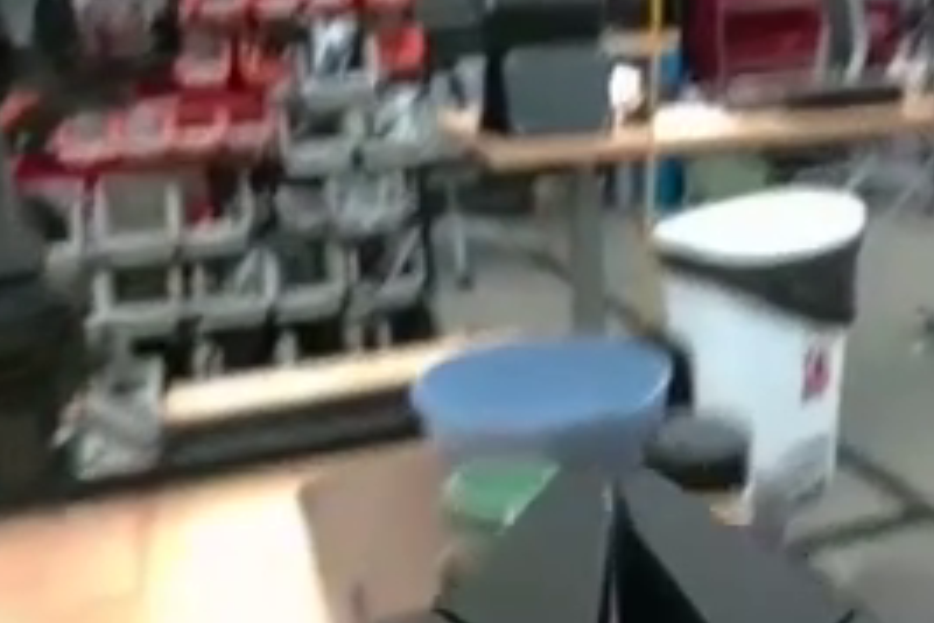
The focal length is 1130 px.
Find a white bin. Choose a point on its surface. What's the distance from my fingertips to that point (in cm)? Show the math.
Where the fingertips would meet: at (602, 513), depth: about 10.9 cm
White bin: at (753, 250), depth: about 216.5 cm
Forward = object depth - fingertip depth = 216.5 - 10.9 = 205.6 cm
Right of the fingertips: about 48.9 cm
Down from the fingertips: about -15.3 cm
Total distance = sqrt(forward^2 + right^2 + down^2) = sqrt(205.6^2 + 48.9^2 + (-15.3)^2) = 211.9 cm
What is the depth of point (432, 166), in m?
2.432
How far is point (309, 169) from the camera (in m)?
2.308
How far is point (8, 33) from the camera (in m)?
0.442
